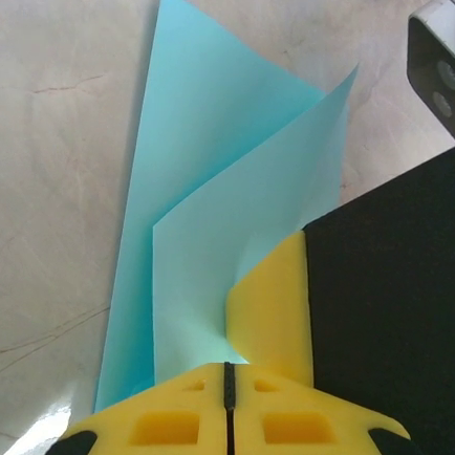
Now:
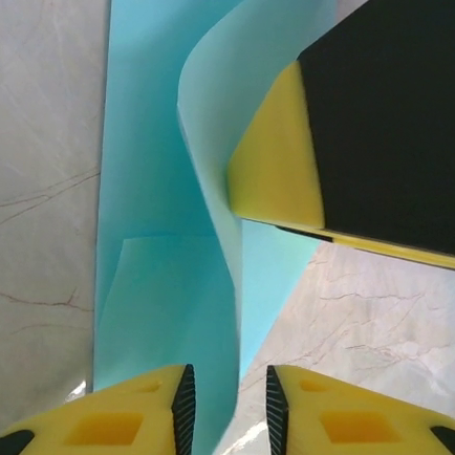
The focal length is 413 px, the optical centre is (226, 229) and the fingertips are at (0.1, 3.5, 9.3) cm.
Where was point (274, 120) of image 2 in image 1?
[276, 281]
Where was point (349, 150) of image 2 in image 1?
[343, 334]
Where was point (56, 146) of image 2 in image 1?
[67, 288]
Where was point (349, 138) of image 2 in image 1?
[344, 323]
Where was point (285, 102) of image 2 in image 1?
[287, 268]
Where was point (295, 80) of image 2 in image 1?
[298, 249]
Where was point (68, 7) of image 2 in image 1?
[91, 161]
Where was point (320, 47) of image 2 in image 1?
[326, 223]
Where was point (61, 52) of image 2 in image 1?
[80, 202]
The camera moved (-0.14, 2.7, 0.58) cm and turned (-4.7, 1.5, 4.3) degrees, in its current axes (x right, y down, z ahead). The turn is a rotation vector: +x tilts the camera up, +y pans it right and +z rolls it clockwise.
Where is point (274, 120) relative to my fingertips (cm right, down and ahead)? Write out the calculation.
In image 1: (276, 281)
Lens distortion: small
Corrected for the turn = (276, 281) rotated by (4.7, -1.5, -4.3) degrees = (267, 243)
Parallax in y = 243 - 120 = 123 px
Pixels from centre = 243 - 229 = 14 px
Depth = (focal length * move down - pixels from centre * move ahead) / parallax = (413 * 2.7 - 14 * 0.58) / 123 = (1115.1 - 8.12) / 123 = 1106.98 / 123 = 9.0 cm
Right of the camera = (x - centre x) * depth / focal length = (274 - 226) * 9.0 / 413 = 1.0 cm
Down from the camera = (y - centre y) * depth / focal length = (120 - 229) * 9.0 / 413 = -2.4 cm
Offset = (right, down, depth) - fingertips = (1.0, -2.4, 9.0) - (0.1, 3.5, 9.3) = (0.9, -5.9, -0.3) cm
If I closed now, would that point be between the fingertips? no
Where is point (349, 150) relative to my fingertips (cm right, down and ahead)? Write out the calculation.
In image 1: (343, 334)
Lens distortion: small
Corrected for the turn = (343, 334) rotated by (4.7, -1.5, -4.3) degrees = (336, 290)
Parallax in y = 290 - 150 = 140 px
Pixels from centre = 290 - 229 = 61 px
Depth = (focal length * move down - pixels from centre * move ahead) / parallax = (413 * 2.7 - 61 * 0.58) / 140 = (1115.1 - 35.38) / 140 = 1079.72 / 140 = 7.7 cm
Right of the camera = (x - centre x) * depth / focal length = (349 - 226) * 7.7 / 413 = 2.3 cm
Down from the camera = (y - centre y) * depth / focal length = (150 - 229) * 7.7 / 413 = -1.5 cm
Offset = (right, down, depth) - fingertips = (2.3, -1.5, 7.7) - (0.1, 3.5, 9.3) = (2.2, -5.0, -1.6) cm
If I closed now, would that point be between the fingertips? no
